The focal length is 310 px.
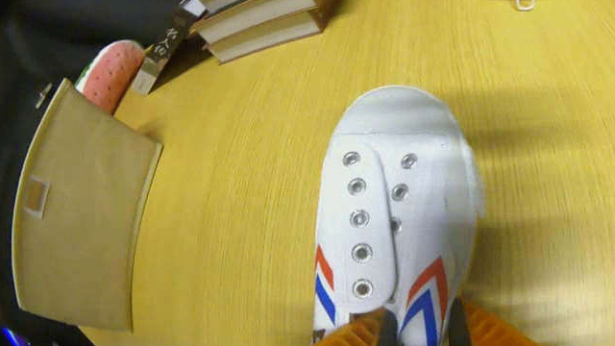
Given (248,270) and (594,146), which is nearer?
(594,146)

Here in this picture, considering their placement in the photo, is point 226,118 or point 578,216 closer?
point 578,216

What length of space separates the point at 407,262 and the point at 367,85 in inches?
7.24

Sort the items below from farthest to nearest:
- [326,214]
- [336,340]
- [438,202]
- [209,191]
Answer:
[209,191]
[326,214]
[438,202]
[336,340]

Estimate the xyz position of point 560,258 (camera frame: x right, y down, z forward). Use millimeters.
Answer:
(131, 54, 122)

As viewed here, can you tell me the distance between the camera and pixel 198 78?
1.478ft

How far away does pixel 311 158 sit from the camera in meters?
0.25

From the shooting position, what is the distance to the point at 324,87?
0.28 m

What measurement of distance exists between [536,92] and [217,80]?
38.0 centimetres

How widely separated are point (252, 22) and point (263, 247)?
0.28 metres

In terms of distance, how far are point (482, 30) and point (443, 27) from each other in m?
0.04

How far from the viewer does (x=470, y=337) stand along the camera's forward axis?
0.09m

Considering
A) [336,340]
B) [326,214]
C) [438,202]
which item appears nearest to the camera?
[336,340]

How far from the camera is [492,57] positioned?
0.667 ft

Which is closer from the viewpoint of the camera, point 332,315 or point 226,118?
point 332,315

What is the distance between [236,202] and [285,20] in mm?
228

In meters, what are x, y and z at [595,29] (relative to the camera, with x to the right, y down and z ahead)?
(0.231, -0.157, 0.161)

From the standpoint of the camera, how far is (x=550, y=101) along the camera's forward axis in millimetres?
163

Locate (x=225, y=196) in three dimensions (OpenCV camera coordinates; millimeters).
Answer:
(-79, 24, 292)

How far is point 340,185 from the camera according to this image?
0.15m

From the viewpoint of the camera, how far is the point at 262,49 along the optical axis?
0.38 m

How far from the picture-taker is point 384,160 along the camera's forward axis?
149mm

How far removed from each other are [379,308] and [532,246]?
9.5cm
